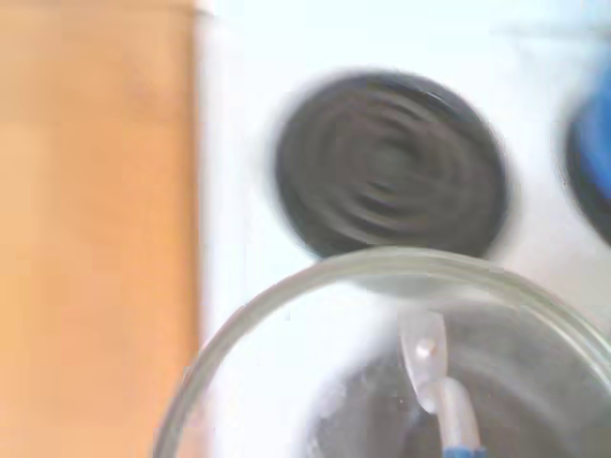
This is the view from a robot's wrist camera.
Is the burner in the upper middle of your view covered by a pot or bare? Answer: It has no pot on it and its rings are mostly exposed.
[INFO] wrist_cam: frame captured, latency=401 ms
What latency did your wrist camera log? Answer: The logged latency was 401 ms.
How far from the camera would you say the small burner at [391, 162] is, in metres? Number only. Answer: 0.381
Kindly provide the distance between the spot at pixel [568, 82] and the small burner at [391, 162]. Give it in metres. Number only. Answer: 0.167
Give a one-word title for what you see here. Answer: Stovetop
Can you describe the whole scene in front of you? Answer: I'm looking down at a white stovetop with dark, round burners, next to a wooden surface on the left. A round piece of clear glass with a thick rim is in the foreground, and something blue is partly visible at the right edge. The picture is rather blurry and brightly lit.
Given the spot at pixel [521, 62] and the spot at pixel [295, 170], return the one farther from the camera. Answer: spot at pixel [521, 62]
